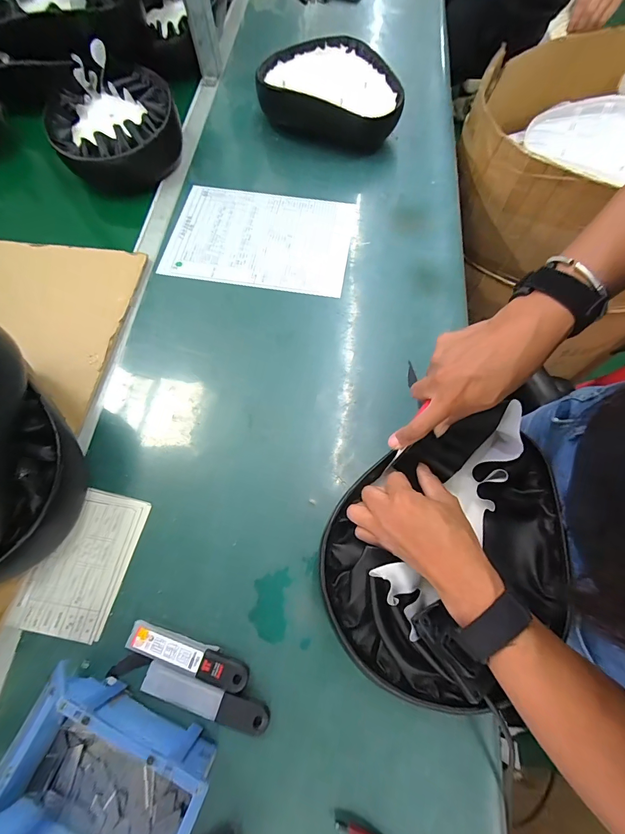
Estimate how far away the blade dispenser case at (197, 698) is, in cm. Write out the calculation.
Endpoints: (144, 676), (268, 723)
Real size ≈ 13.1 cm
Size in the image = sqrt((268 - 144)^2 + (723 - 676)^2) = 133 px
Focal length ≈ 350 px
Depth = focal length * real size / size in the image = 350 * 13.1 / 133 = 34.5 cm
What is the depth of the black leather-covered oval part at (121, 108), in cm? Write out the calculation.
Endpoints: (54, 88), (178, 162)
Real size ≈ 26.0 cm
Size in the image = sqrt((178 - 54)^2 + (162 - 88)^2) = 144 px
Depth = focal length * real size / size in the image = 350 * 26.0 / 144 = 63.2 cm
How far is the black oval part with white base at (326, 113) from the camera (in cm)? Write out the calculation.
Endpoints: (256, 94), (404, 94)
Real size ≈ 28.5 cm
Size in the image = 404 - 256 = 148 px
Depth = focal length * real size / size in the image = 350 * 28.5 / 148 = 67.4 cm
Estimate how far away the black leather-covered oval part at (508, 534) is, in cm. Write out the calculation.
Endpoints: (510, 401), (510, 727)
Real size ≈ 31.2 cm
Size in the image = 727 - 401 = 326 px
Depth = focal length * real size / size in the image = 350 * 31.2 / 326 = 33.5 cm
